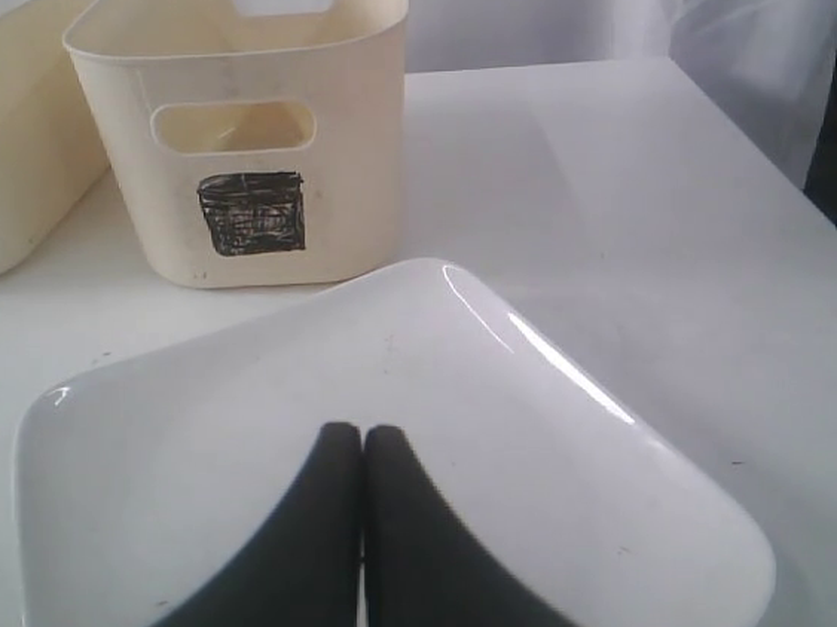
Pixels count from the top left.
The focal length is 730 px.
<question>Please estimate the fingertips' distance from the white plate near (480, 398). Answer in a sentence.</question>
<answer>Measured at the fingertips, my distance to the white plate near (480, 398) is 0.231 m.</answer>
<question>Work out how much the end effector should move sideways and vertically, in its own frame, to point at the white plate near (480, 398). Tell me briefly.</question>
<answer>It's 0.060 m to the right and 0.101 m down.</answer>
